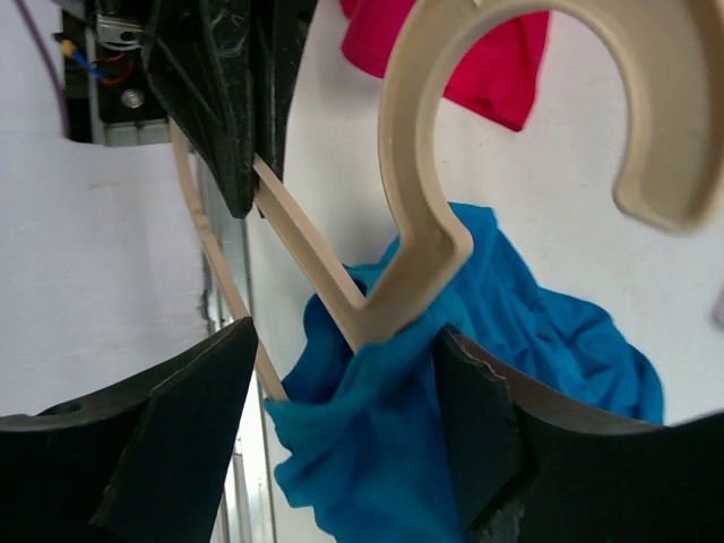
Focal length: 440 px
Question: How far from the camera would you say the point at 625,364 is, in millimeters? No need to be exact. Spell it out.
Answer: Four hundred twenty-one millimetres

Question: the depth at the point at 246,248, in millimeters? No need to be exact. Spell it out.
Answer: Four hundred twenty-four millimetres

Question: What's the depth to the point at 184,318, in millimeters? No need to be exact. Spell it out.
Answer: Four hundred seven millimetres

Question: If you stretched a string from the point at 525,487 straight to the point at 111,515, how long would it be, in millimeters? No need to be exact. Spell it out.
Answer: Sixty-four millimetres

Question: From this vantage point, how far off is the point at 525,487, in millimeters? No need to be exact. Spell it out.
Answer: Sixty-seven millimetres

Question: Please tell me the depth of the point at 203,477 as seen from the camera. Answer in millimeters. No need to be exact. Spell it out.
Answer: One hundred millimetres

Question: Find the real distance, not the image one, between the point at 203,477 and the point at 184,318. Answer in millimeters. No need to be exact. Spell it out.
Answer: Three hundred thirty-two millimetres

